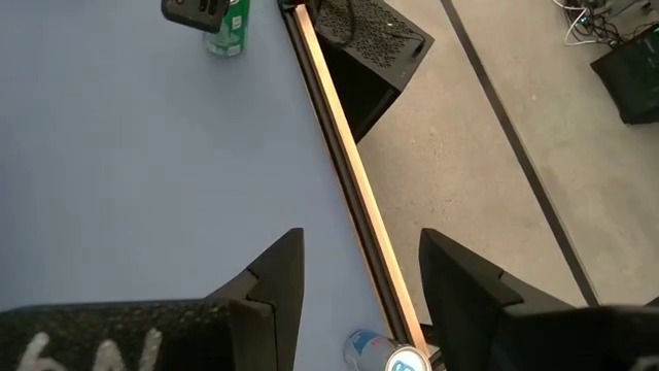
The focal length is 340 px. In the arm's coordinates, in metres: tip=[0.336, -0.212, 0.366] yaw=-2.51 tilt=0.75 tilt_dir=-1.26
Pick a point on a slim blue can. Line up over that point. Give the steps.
Slim blue can: at (374, 353)
Going straight down, the gripper lands at: (265, 293)
Error right in the image ≈ 0.116 m
Error up in the image ≈ -0.066 m
Image right, in the arm's axes = (cos(yaw), sin(yaw)) = (cos(-2.51), sin(-2.51)) = (-0.807, -0.590)
Image up, in the arm's axes = (-sin(yaw), cos(yaw)) = (0.590, -0.807)
Move = error right · image right + error up · image up = 0.116 · (-0.807, -0.590) + (-0.066) · (0.590, -0.807) = (-0.133, -0.015) m
Target = tip + move = (0.336, -0.212) + (-0.133, -0.015) = (0.203, -0.227) m
Length of the move = √((-0.133)² + (-0.015)²) = 0.134 m
Lined up already (within 0.02 m)? 0.134 ≥ 0.02, so no
